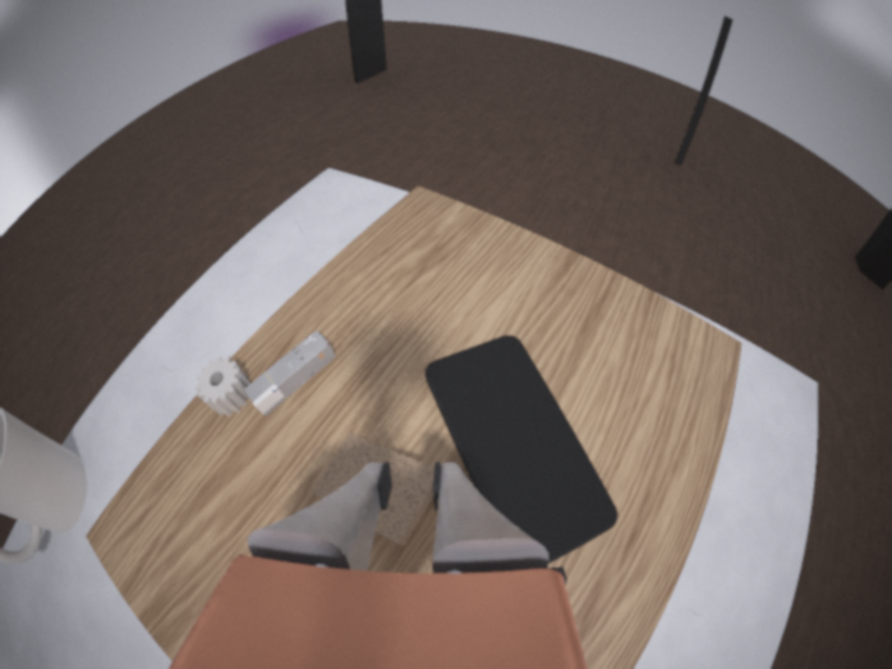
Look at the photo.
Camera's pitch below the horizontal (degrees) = 56
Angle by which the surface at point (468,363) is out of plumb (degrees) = 90
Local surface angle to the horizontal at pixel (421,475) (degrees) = 23
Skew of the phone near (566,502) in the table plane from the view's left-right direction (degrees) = 67
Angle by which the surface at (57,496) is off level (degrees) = 90
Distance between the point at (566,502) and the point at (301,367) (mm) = 184
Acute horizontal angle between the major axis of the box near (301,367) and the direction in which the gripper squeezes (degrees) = 47
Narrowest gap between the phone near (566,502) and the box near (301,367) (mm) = 65
